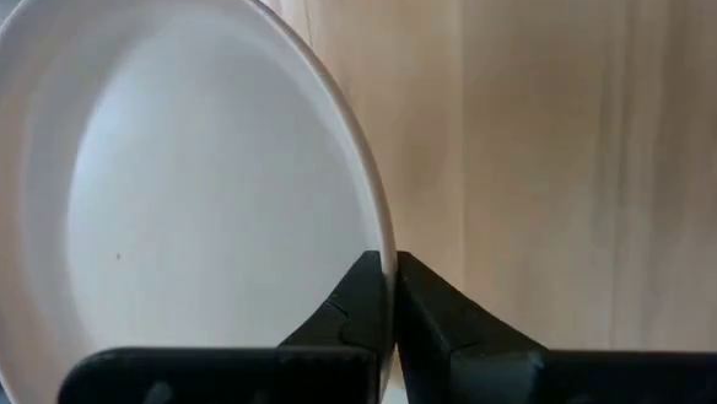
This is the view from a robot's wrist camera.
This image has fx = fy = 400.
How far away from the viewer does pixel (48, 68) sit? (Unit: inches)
5.7 inches
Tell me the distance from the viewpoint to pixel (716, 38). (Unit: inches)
4.4 inches
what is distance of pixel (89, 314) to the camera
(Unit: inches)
6.4 inches
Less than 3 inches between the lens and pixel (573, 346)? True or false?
false
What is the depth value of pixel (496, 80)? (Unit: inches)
5.8 inches
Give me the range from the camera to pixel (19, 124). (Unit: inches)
6.1 inches
